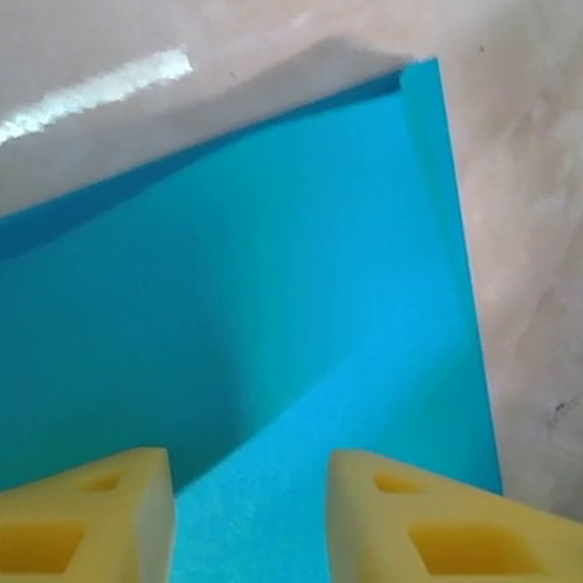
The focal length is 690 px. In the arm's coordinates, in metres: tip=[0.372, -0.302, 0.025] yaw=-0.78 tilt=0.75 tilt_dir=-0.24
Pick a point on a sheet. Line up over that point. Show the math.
Sheet: at (220, 277)
Where the gripper would land: (213, 461)
Gap right in the picture ~ 0.000 m
Gap up in the picture ~ 0.027 m
Picture right, in the arm's axes = (cos(yaw), sin(yaw)) = (cos(-0.78), sin(-0.78)) = (0.711, -0.703)
Picture up, in the arm's axes = (-sin(yaw), cos(yaw)) = (0.703, 0.711)
Move = gap right * picture right + gap up * picture up = 0.000 * (0.711, -0.703) + 0.027 * (0.703, 0.711) = (0.019, 0.019) m
New position = tip + move = (0.372, -0.302) + (0.019, 0.019) = (0.391, -0.283) m
Length of the move = sqrt(0.019**2 + 0.019**2) = 0.027 m
Already lined up (within 0.02 m)? 0.027 >= 0.02, so no
